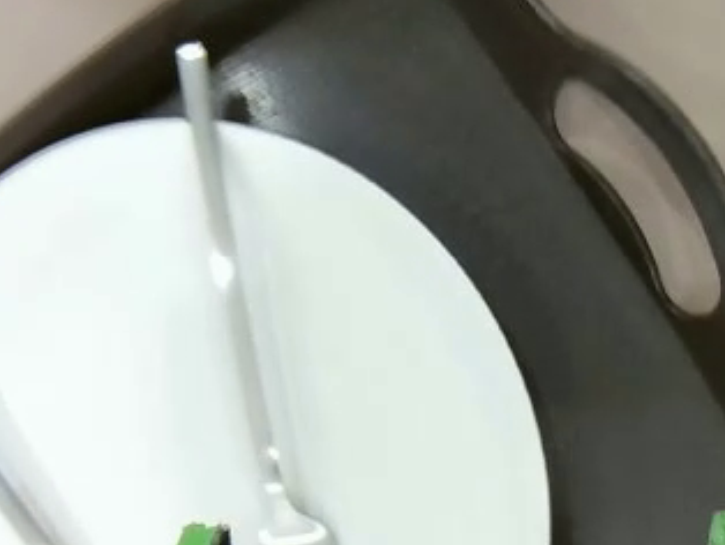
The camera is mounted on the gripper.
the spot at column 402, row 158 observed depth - 11 inches
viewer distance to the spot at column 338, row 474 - 10 inches
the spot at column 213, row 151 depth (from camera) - 11 inches
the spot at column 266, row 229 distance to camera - 10 inches
